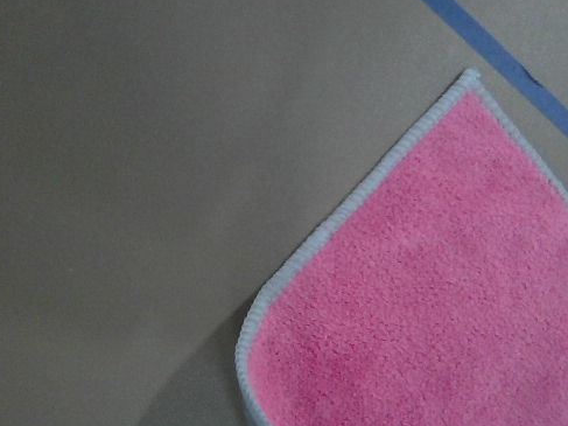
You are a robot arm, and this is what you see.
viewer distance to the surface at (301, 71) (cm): 21
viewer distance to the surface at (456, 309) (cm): 22
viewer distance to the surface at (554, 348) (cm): 24
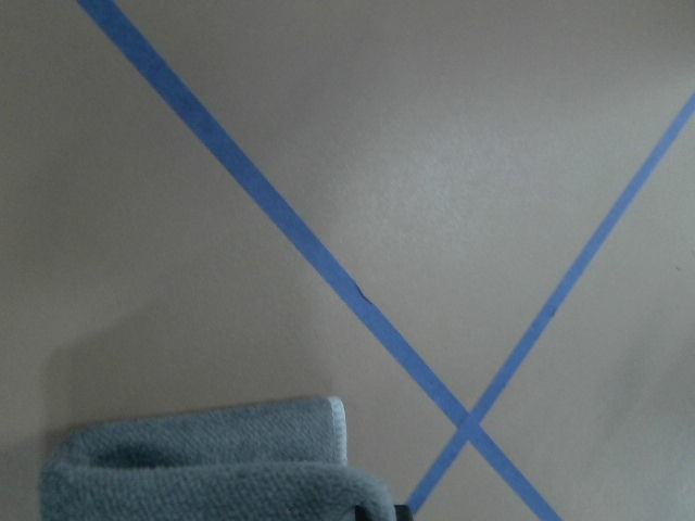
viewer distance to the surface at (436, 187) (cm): 25
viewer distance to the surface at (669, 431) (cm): 35
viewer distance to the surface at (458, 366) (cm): 26
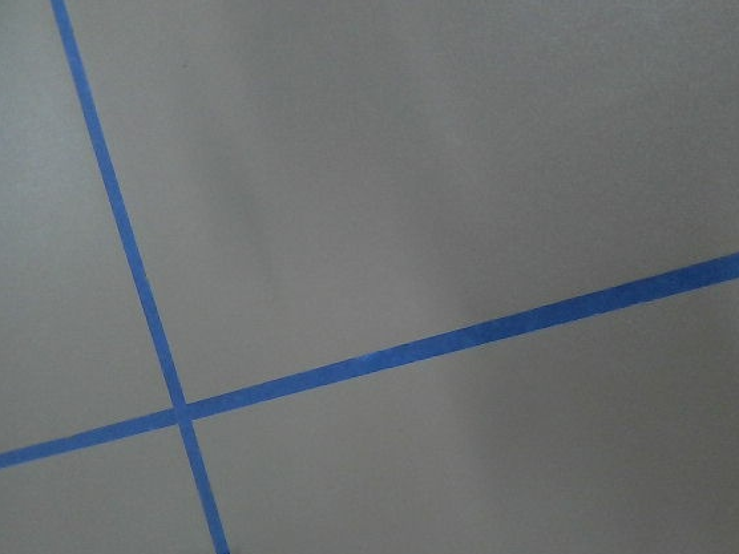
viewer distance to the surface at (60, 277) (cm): 39
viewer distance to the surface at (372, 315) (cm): 31
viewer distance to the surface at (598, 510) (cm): 28
